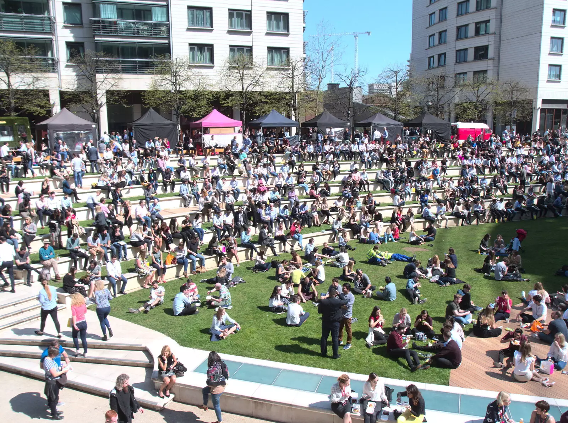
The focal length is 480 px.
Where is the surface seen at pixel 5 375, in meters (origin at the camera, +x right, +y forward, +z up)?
(-6.77, 11.54, -3.99)

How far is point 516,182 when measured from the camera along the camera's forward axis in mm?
32375

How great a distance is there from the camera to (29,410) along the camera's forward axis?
33.0 ft

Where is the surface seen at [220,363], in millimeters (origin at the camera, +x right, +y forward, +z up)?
(-1264, 9539, -3048)

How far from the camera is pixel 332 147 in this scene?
105 feet

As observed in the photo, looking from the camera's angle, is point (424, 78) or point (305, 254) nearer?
point (305, 254)

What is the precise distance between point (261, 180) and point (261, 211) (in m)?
3.85

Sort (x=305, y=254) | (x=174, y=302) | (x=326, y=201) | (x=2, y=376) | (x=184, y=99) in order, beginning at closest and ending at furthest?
(x=2, y=376), (x=174, y=302), (x=305, y=254), (x=326, y=201), (x=184, y=99)

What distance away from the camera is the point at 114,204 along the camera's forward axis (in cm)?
2042

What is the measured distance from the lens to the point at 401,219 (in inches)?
944

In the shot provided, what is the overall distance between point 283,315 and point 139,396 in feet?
16.4

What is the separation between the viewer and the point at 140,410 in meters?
9.07

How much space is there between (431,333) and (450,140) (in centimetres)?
2756

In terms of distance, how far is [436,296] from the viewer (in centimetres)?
1570

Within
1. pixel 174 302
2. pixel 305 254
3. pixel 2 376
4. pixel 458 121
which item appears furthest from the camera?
pixel 458 121

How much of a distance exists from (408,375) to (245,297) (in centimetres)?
639

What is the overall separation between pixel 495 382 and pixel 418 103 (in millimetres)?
49074

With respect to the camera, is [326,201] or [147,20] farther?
[147,20]

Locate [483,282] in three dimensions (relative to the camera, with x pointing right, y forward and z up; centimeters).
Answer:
(719, 1716, -256)

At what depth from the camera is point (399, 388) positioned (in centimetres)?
996

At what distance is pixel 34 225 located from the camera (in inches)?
677

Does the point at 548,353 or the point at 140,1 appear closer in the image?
the point at 548,353

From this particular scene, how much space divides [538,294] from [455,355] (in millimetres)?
4843
